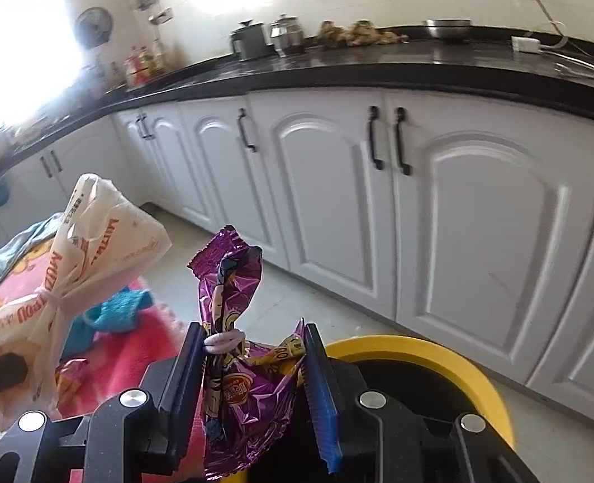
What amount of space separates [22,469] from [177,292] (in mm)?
1350

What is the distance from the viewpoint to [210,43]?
159.0 cm

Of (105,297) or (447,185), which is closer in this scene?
(105,297)

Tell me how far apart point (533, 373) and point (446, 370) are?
0.492 m

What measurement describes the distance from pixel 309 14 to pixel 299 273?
38.54 inches

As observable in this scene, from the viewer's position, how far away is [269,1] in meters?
1.193

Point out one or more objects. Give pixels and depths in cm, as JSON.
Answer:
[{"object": "yellow bin", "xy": [474, 374], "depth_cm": 29.1}, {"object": "crumpled purple snack wrapper", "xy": [245, 386], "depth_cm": 10.5}]

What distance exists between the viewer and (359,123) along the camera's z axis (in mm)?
626

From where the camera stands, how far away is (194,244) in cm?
156.5

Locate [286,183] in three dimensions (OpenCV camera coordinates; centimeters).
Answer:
(-2.5, -15.2, 89.6)

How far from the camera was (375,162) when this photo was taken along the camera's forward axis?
64.2 cm

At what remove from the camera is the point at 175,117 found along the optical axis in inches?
44.37

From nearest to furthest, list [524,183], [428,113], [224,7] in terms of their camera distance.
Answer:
[524,183], [428,113], [224,7]

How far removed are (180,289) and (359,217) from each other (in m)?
0.861

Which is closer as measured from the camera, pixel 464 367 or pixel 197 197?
pixel 464 367

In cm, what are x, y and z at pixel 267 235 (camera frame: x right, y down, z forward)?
(-9.5, -1.9, 112.0)

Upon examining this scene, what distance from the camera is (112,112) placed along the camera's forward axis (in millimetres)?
1558

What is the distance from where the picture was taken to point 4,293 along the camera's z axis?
486 millimetres
